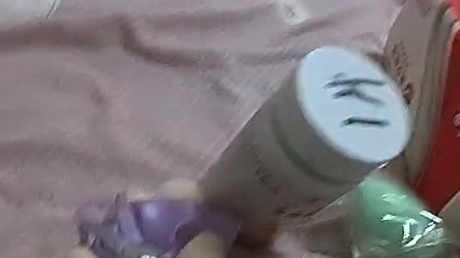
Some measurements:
[request] If the mint-green soft ball is handed over to where the white bottle located at column 312, row 142 sits, which way does it travel in the image, right or left?
[a] left [b] right
[reply] [a] left
[request] A gripper sweeps horizontally across the image from the left edge to the right edge. Which does it pass first, the white bottle located at column 312, row 142 or the mint-green soft ball?
[a] the white bottle [b] the mint-green soft ball
[reply] [a] the white bottle
